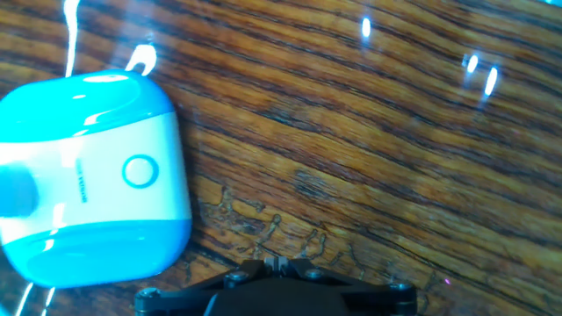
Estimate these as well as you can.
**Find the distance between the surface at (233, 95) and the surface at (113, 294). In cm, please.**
20 cm.

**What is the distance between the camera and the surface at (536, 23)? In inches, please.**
13 in.

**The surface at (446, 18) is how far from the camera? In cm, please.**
33 cm.

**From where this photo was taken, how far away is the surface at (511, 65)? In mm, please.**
325 mm.

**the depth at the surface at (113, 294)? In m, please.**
0.35 m.

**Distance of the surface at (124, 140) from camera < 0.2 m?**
No.

